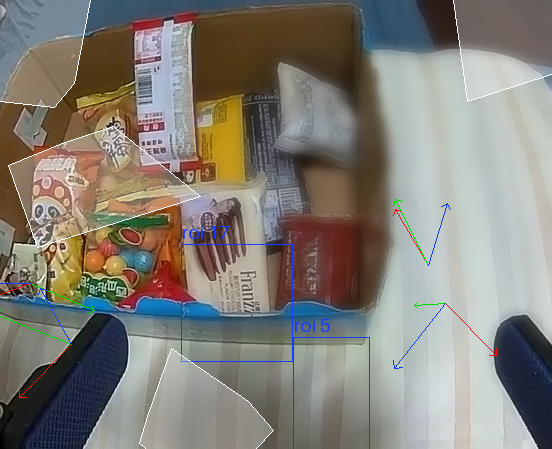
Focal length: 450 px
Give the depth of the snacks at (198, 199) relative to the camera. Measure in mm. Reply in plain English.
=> The depth at the snacks at (198, 199) is 328 millimetres.
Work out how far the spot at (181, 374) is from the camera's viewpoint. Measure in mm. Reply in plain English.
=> In camera coordinates, the spot at (181, 374) has a depth of 339 millimetres.
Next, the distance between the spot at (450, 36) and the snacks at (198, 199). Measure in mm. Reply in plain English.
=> The actual distance between the spot at (450, 36) and the snacks at (198, 199) is close to 1682 millimetres.
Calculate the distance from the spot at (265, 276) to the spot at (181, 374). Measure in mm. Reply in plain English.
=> The real-world distance between the spot at (265, 276) and the spot at (181, 374) is approximately 109 millimetres.
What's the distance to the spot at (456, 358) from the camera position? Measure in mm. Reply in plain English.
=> The image puts the spot at (456, 358) at a depth of 304 millimetres.
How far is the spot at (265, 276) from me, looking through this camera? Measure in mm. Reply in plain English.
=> The spot at (265, 276) lies at roughly 322 millimetres from the camera.
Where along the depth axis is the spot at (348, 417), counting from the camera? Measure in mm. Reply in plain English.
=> The image puts the spot at (348, 417) at a depth of 304 millimetres.
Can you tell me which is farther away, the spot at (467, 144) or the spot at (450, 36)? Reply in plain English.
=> Out of the spot at (467, 144) and the spot at (450, 36), the one further from the camera is the spot at (450, 36).
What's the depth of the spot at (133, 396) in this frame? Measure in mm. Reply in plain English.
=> The depth of the spot at (133, 396) is 336 millimetres.
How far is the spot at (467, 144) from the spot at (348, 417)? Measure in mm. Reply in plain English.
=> Measured in 3D, the distance from the spot at (467, 144) to the spot at (348, 417) is 260 millimetres.
